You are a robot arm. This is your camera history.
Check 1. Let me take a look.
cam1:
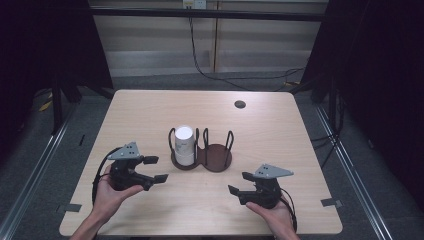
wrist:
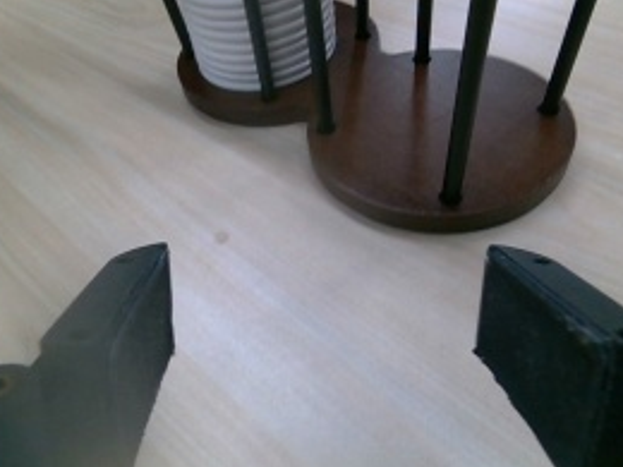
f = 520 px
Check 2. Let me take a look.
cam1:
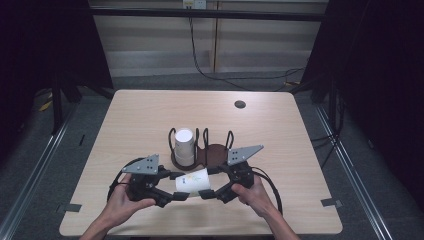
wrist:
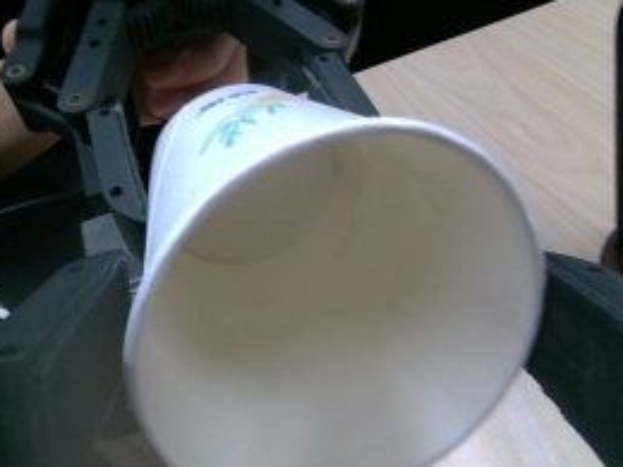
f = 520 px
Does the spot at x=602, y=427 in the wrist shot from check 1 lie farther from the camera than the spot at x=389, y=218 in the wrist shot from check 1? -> Nope.
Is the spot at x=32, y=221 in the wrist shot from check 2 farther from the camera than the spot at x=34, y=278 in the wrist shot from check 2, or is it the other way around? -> The spot at x=34, y=278 in the wrist shot from check 2.
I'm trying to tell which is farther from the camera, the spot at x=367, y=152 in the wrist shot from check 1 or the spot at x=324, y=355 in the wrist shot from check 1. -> The spot at x=367, y=152 in the wrist shot from check 1.
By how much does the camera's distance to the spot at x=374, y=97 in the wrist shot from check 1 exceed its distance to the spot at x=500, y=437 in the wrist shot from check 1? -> 0.090 meters.
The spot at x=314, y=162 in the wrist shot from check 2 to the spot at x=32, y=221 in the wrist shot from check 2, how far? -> 0.291 meters.
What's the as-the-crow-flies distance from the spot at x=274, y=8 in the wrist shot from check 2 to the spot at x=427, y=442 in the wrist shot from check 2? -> 0.131 meters.
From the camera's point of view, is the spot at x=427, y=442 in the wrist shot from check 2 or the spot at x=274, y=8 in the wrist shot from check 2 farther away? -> The spot at x=274, y=8 in the wrist shot from check 2.
